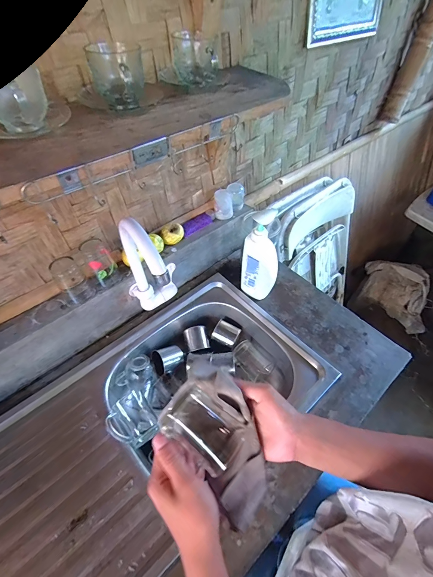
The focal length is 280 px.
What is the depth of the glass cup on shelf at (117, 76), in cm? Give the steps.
Opposite edges: (116, 42), (116, 110)
Real span ~ 10.4 cm
Span in pixels = 110 - 42 = 68 px
Distance from the camera = focal length * real span / span in pixels = 280 * 10.4 / 68 = 42.8 cm
